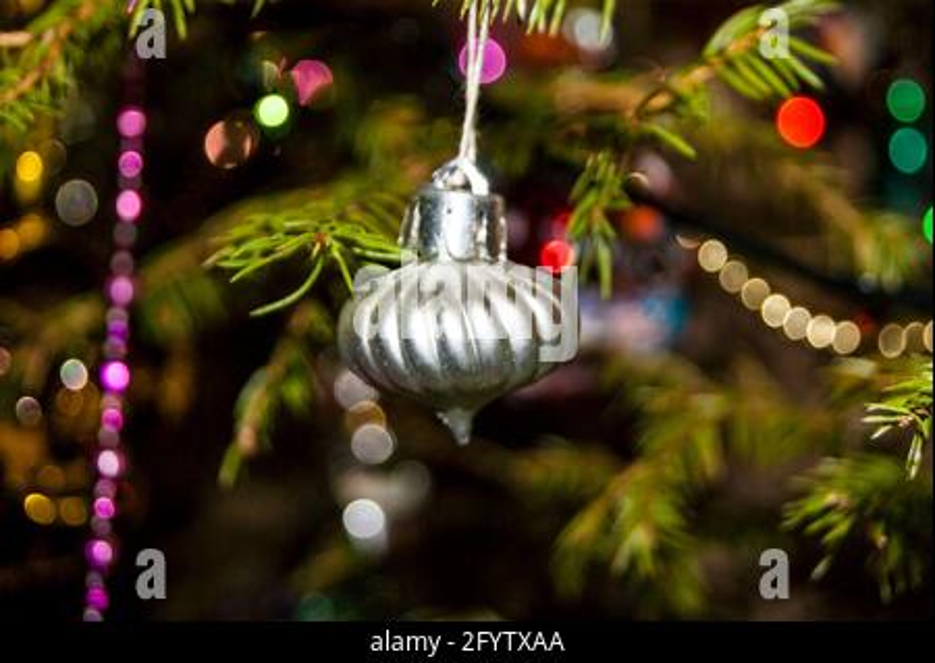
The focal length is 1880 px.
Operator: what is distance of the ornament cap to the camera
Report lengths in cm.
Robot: 36.8cm.
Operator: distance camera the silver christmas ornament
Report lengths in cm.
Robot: 35.0cm.
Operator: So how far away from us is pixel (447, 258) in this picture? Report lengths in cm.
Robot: 36.9cm.
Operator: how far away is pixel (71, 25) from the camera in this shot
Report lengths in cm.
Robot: 40.4cm.
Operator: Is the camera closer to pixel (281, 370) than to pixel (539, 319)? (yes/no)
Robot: No.
